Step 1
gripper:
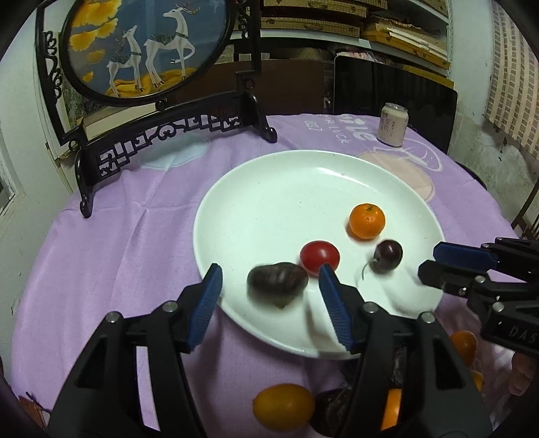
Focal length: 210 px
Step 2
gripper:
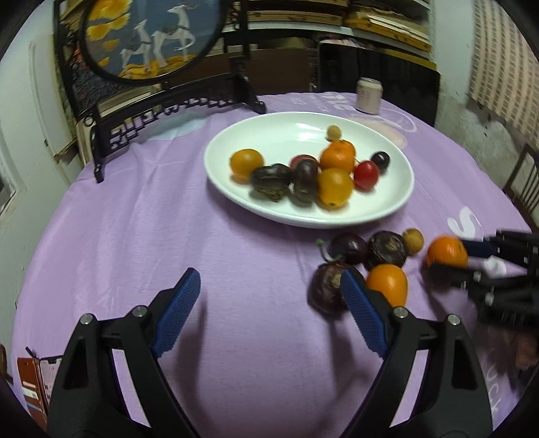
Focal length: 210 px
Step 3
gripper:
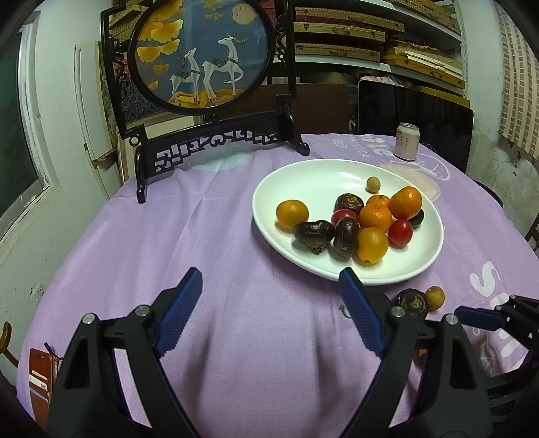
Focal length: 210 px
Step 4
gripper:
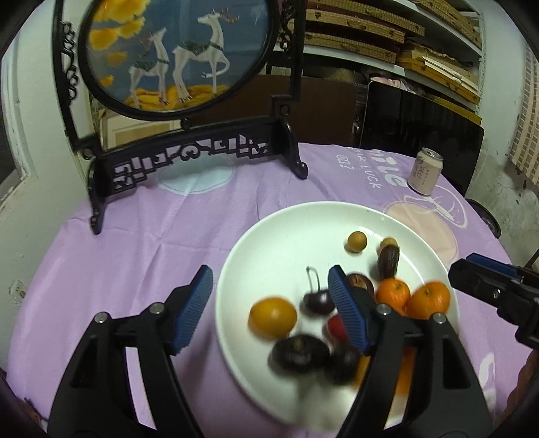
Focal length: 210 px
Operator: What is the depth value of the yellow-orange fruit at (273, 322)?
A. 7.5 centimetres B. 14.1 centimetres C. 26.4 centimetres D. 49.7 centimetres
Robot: B
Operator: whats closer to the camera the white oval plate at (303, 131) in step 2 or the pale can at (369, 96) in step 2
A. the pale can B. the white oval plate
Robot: B
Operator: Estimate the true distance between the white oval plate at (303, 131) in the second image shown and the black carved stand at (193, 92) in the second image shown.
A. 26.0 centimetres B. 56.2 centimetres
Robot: A
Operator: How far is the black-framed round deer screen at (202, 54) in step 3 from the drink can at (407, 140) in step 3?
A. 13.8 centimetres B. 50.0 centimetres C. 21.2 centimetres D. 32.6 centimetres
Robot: B
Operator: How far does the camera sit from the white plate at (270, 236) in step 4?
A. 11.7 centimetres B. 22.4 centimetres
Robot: B
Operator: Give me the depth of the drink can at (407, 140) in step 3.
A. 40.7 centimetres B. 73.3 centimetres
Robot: A
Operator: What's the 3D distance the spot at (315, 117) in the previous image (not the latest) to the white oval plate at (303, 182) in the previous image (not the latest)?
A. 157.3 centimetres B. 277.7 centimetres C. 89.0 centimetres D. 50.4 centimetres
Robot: C
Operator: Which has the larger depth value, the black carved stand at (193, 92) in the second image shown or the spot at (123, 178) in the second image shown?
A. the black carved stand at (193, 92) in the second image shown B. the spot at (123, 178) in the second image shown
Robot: A
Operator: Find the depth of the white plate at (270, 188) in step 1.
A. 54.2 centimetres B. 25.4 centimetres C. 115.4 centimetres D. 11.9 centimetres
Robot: B
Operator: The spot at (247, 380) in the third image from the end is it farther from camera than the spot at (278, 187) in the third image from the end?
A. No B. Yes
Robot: A
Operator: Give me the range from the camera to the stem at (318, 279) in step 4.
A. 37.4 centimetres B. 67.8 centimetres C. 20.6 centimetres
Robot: C
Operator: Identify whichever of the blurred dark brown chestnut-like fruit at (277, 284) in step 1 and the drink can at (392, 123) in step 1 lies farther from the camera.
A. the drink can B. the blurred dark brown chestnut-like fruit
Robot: A
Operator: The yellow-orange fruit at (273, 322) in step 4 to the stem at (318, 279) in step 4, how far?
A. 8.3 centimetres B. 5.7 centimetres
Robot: A
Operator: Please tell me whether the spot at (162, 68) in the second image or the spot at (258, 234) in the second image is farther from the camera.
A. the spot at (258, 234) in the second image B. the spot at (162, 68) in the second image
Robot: B
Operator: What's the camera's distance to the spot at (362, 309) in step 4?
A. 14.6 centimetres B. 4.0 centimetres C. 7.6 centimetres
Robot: C
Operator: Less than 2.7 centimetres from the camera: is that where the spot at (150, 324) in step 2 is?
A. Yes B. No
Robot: B
